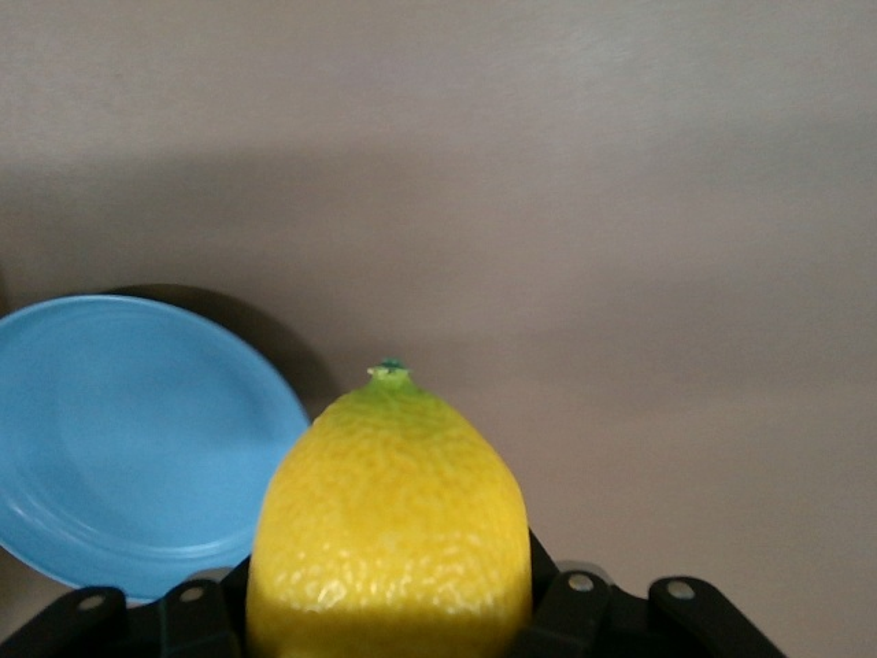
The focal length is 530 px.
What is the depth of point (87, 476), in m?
0.31
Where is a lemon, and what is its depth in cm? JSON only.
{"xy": [391, 547], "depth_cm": 9.4}
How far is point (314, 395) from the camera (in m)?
0.31
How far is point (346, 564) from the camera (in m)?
0.09
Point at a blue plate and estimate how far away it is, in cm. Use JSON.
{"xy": [147, 425], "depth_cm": 29.5}
